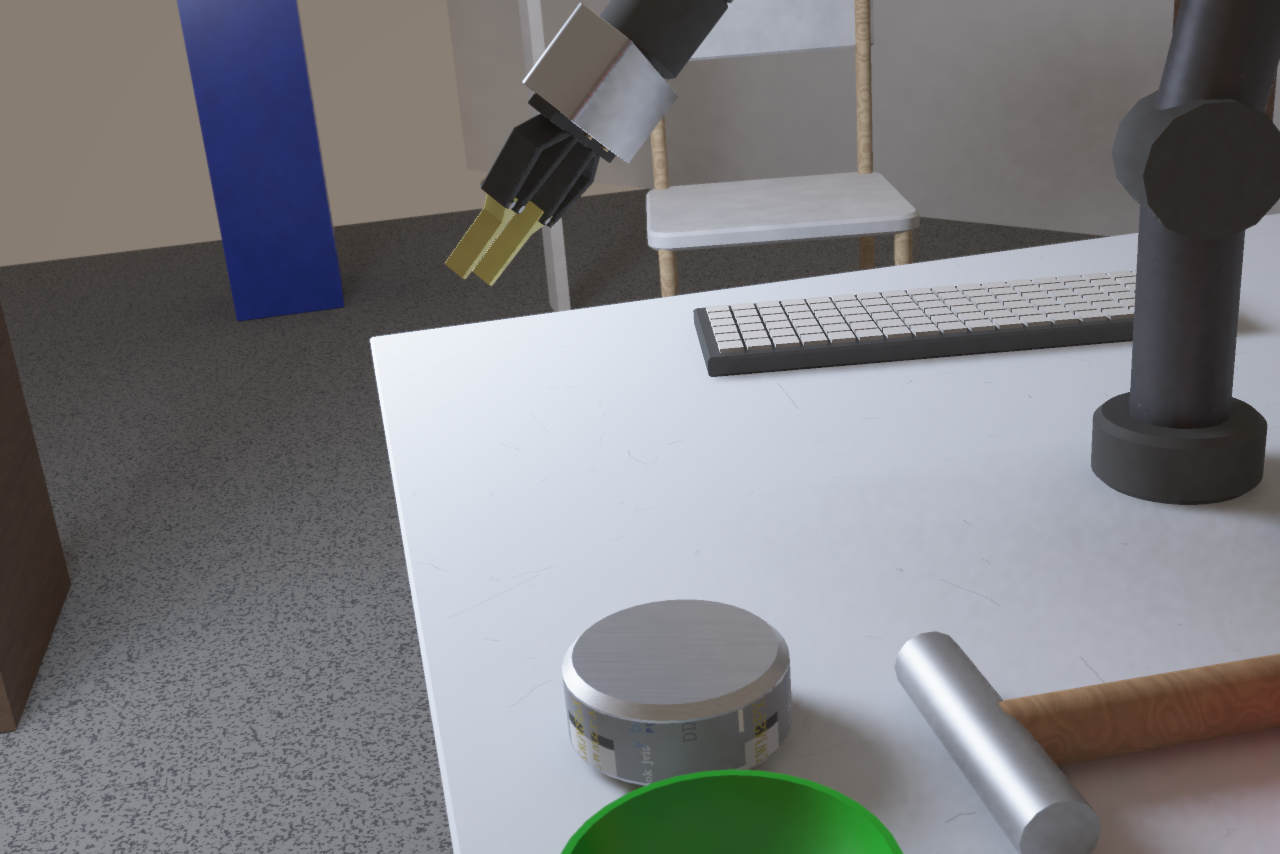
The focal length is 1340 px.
From where the camera stands, is point <300, 403> or the can at <677, 691> closer?
Options: the can at <677, 691> | point <300, 403>
the can at <677, 691>
Nearer to camera: the keyboard at <917, 323>, or point <35, 833>?
Options: point <35, 833> | the keyboard at <917, 323>
the keyboard at <917, 323>
What's farther from the viewpoint: point <1154, 238> or point <765, 676>?
Options: point <765, 676> | point <1154, 238>
point <1154, 238>
Tell me the distance from the viewpoint to point <883, 653>.
Options: 25.1 cm | 55.2 cm
55.2 cm
How far off is point <671, 521> from whoever took this picture?
Options: 125.3 cm | 69.0 cm
69.0 cm
Quick one: depth of point <1206, 317>?
Options: 185.7 cm | 109.1 cm | 64.1 cm
64.1 cm
I'm wondering how far the can at <677, 691> is from the keyboard at <917, 323>.
Options: 30.0 cm | 51.6 cm
51.6 cm
